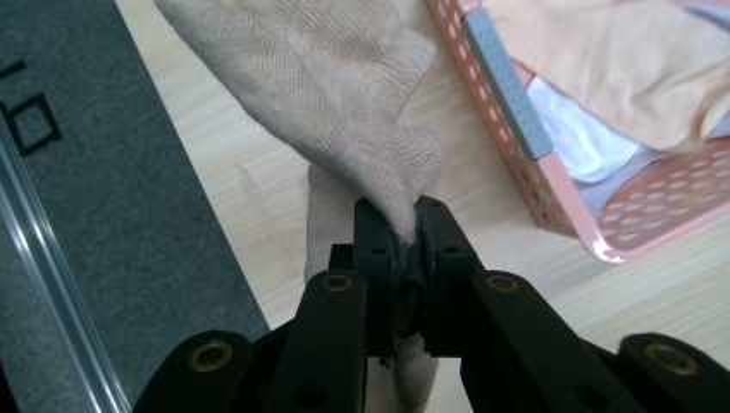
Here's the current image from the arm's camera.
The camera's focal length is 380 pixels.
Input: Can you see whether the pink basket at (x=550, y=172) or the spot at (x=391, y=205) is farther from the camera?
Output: Looks like the pink basket at (x=550, y=172).
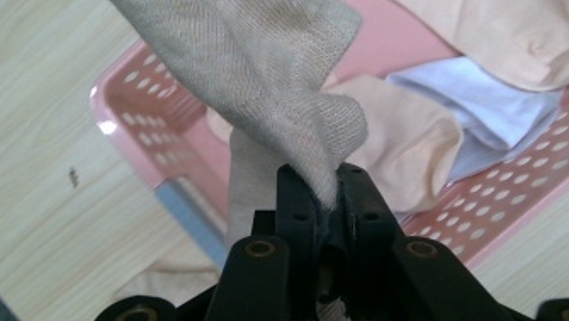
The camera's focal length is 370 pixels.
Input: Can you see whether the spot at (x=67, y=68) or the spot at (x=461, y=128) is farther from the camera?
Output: Looks like the spot at (x=67, y=68).
